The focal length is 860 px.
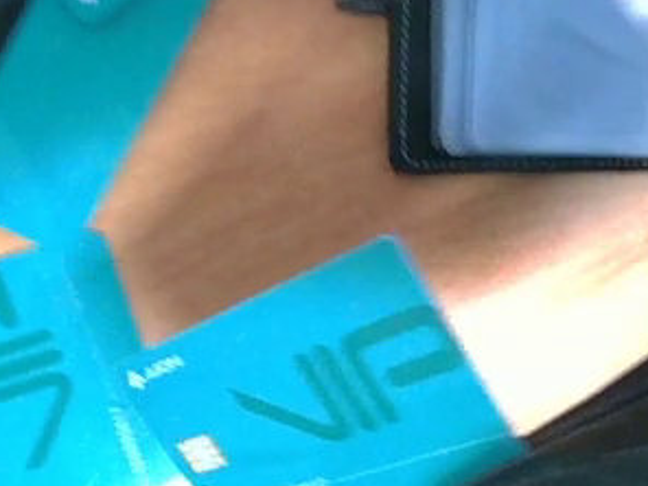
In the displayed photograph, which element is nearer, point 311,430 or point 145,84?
point 311,430

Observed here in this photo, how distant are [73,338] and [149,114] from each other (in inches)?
2.40

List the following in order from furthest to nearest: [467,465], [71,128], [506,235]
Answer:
[506,235] > [71,128] > [467,465]

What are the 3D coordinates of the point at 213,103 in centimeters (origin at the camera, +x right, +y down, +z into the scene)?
(-2.8, -3.6, 22.8)

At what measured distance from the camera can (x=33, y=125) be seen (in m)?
0.220

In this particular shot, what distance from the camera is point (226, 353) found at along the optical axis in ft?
0.567

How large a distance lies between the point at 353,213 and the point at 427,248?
2.4 cm

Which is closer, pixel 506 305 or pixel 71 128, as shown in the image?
pixel 71 128

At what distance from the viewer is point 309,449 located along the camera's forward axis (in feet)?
0.558

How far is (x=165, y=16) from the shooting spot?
221mm

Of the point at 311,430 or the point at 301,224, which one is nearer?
the point at 311,430

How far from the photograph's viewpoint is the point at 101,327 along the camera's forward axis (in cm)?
23.2

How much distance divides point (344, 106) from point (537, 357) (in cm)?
9.4

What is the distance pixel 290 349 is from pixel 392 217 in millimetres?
83

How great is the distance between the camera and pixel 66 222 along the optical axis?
0.227m

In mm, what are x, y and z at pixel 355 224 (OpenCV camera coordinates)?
(9, -5, 238)

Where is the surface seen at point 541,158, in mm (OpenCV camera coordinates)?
(61, -24, 235)

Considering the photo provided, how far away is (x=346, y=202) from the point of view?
0.776 ft

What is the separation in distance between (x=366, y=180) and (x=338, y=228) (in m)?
0.015

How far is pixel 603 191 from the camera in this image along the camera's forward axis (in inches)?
9.73

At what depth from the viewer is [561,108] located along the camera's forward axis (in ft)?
0.749

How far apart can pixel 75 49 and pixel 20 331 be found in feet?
0.238

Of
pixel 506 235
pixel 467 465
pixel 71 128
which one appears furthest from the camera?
pixel 506 235
